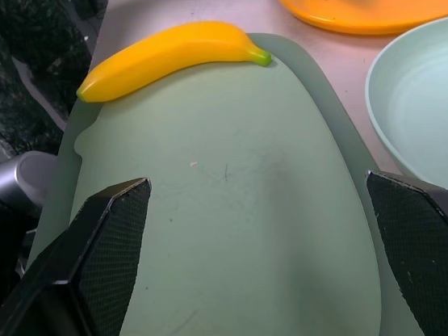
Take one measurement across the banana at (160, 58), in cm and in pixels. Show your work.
True span ≈ 13.3 cm
Opposite edges: (87, 75), (249, 39)
Apparent span = √((249 − 87)² + (75 − 39)²) = 166 px
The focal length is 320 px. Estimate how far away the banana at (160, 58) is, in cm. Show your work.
Distance from the camera = focal length × true span / apparent span = 320 × 13.3 / 166 = 25.6 cm
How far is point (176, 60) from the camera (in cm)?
26.3
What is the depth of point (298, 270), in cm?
15.9
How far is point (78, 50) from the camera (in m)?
0.787
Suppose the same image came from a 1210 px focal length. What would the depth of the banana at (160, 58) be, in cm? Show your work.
Distance from the camera = focal length × true span / apparent span = 1210 × 13.3 / 166 = 96.9 cm
